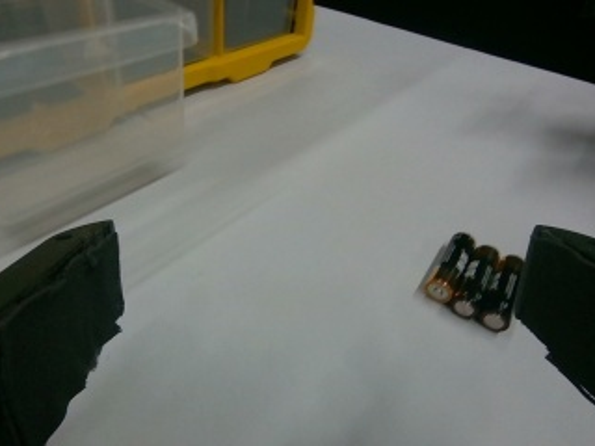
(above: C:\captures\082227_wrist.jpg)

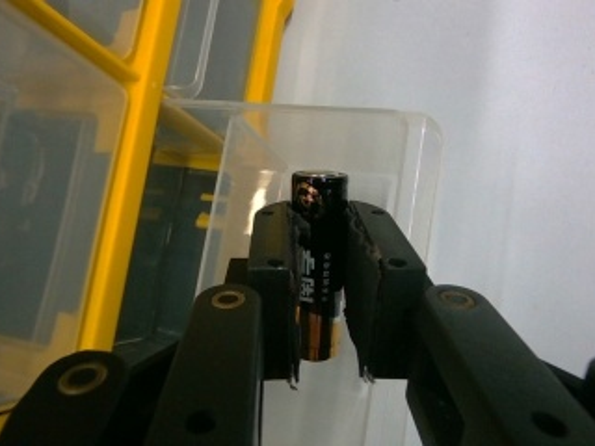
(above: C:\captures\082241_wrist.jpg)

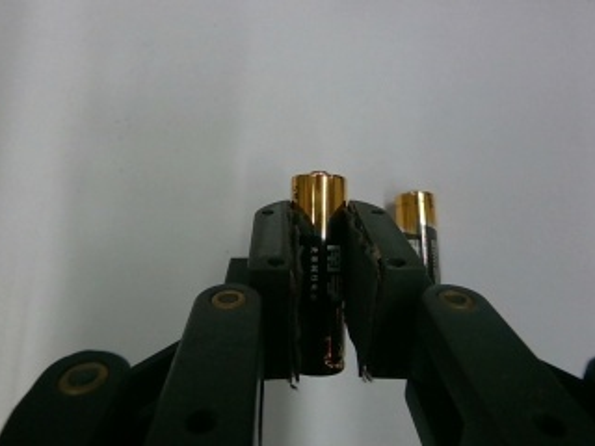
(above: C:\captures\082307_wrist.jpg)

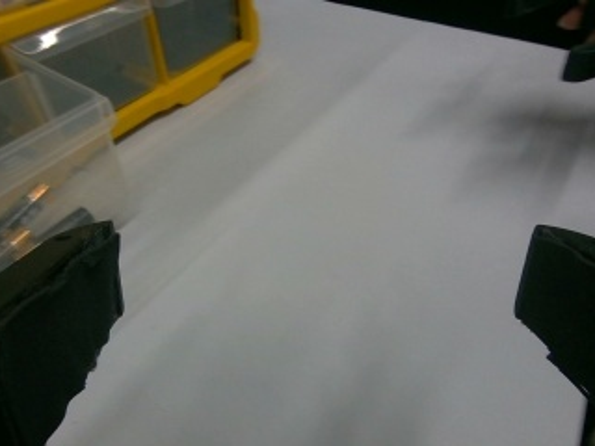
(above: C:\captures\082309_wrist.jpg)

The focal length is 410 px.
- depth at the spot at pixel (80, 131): 20.6 cm
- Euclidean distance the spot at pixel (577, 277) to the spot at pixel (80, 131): 21.8 cm
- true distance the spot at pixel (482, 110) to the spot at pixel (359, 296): 26.2 cm
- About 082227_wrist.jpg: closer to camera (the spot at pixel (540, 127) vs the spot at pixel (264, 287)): the spot at pixel (264, 287)
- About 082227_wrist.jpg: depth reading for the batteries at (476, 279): 20.8 cm
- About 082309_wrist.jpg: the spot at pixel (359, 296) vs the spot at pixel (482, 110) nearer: the spot at pixel (359, 296)
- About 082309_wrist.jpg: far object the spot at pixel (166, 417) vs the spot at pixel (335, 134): the spot at pixel (335, 134)
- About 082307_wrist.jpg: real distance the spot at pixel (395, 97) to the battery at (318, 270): 10.6 cm
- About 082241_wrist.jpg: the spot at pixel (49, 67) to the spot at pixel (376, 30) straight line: 19.9 cm
